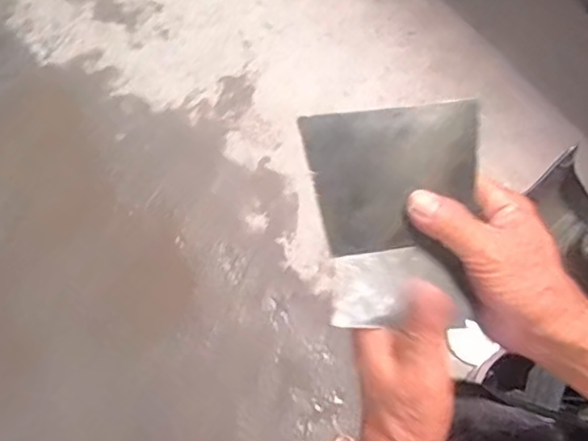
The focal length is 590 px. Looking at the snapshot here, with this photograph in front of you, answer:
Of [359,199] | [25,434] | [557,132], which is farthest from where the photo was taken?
[557,132]

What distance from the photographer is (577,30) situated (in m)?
1.480

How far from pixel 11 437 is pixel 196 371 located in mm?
417

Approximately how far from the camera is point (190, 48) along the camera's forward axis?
65.52 inches

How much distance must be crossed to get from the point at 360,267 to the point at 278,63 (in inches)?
53.72

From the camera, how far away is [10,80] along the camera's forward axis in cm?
162.0

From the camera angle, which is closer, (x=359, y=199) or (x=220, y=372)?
(x=359, y=199)

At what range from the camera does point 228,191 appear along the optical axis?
152.5 cm

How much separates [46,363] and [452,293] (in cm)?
121.8

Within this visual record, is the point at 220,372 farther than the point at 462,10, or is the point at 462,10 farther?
the point at 462,10

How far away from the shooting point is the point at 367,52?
5.394ft

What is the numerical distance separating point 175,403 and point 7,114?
89.7 centimetres

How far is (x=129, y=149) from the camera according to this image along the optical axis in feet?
5.060

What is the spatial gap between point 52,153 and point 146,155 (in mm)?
245

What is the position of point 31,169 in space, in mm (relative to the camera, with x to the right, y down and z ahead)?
(-680, -133, 1524)

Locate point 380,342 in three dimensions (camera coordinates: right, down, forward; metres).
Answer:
(0.052, 0.073, 0.347)

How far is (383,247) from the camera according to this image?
372 millimetres

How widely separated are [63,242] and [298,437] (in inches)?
29.14

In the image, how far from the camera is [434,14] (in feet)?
5.496

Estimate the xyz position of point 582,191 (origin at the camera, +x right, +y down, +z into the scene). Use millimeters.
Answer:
(653, -67, 1315)

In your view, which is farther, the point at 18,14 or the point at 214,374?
the point at 18,14

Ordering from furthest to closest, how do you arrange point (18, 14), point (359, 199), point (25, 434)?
point (18, 14), point (25, 434), point (359, 199)

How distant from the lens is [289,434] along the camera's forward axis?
1349 millimetres
